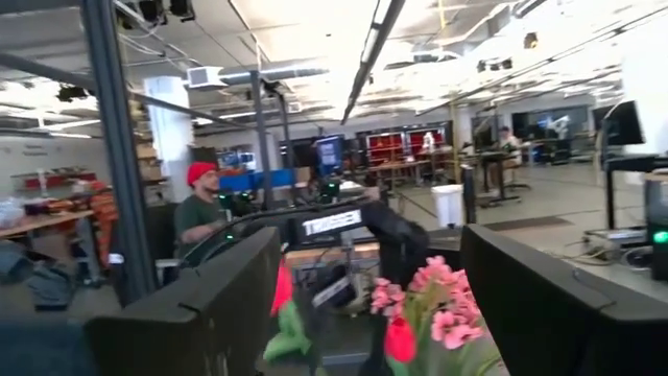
The red rosebud at (286, 291), left or right of the fingertips, and how much? No need to be exact. 6 centimetres to the left
What's the z-distance of the red rosebud at (286, 291) from the camera? No need to be exact. 38 centimetres
Camera frame question: should the TCP go up or down to point at the red rosebud at (286, 291)? down
